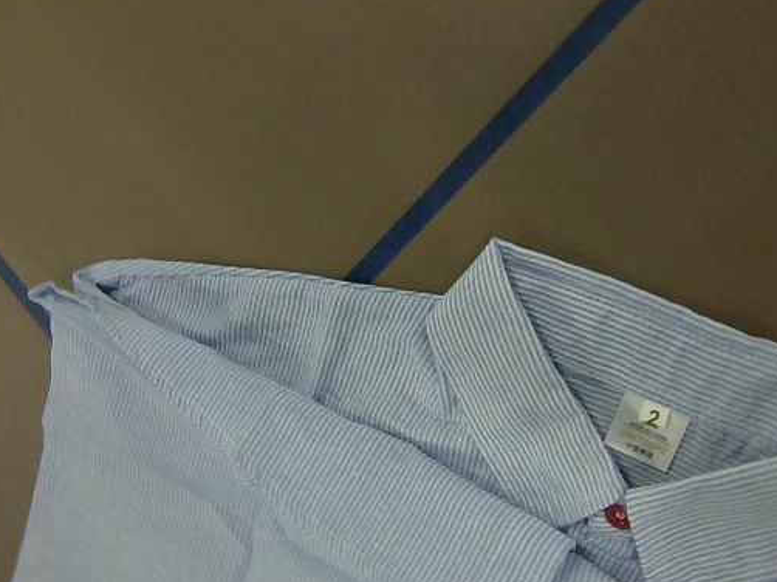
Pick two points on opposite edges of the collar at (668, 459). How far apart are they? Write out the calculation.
Actual size ≈ 8.9 cm
Opposite edges: (636, 546), (721, 323)
Size in pixels = sqrt((721 - 636)^2 + (546 - 323)^2) = 239 px
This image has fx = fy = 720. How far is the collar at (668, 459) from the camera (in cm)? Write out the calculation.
Depth = focal length * actual size / size in pixels = 720 * 8.9 / 239 = 26.8 cm
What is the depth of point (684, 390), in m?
0.265
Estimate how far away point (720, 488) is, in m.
0.258
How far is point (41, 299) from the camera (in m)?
0.372
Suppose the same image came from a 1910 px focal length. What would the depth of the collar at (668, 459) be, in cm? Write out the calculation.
Depth = focal length * actual size / size in pixels = 1910 * 8.9 / 239 = 71.1 cm
